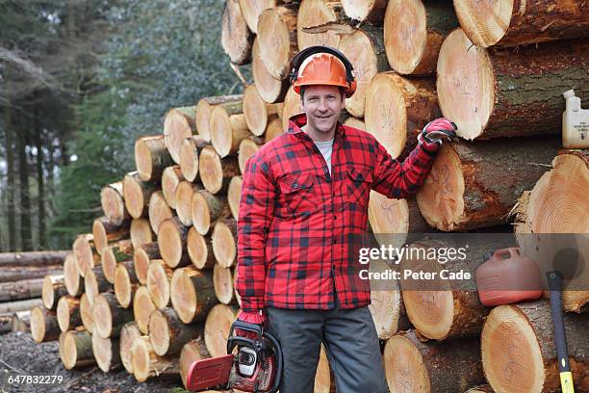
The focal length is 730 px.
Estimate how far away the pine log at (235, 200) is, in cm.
518.8
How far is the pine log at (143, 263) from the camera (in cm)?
604.3
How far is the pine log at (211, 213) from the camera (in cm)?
533.2
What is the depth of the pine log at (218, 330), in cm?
544.9
